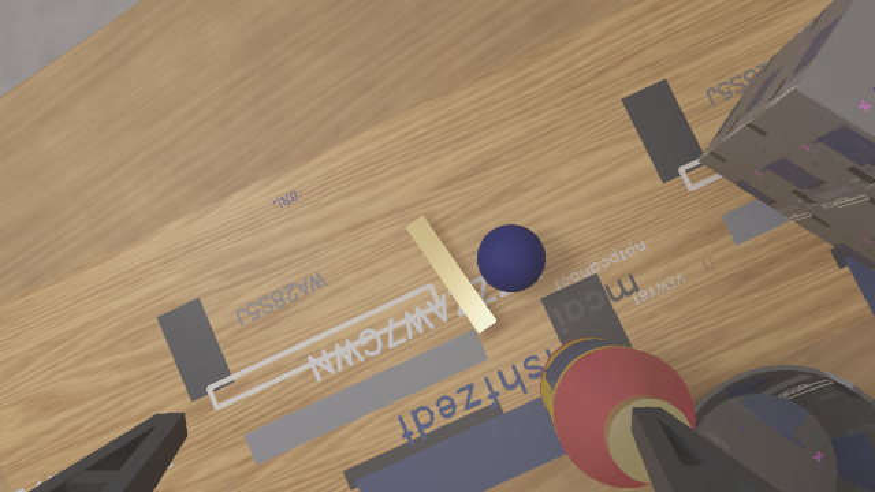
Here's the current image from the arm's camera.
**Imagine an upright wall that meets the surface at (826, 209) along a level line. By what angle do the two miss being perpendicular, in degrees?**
approx. 90°

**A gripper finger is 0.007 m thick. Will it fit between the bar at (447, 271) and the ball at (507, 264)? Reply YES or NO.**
YES

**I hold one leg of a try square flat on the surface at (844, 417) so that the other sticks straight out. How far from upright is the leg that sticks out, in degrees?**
approx. 67°

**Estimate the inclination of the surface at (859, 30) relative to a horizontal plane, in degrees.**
approx. 0°

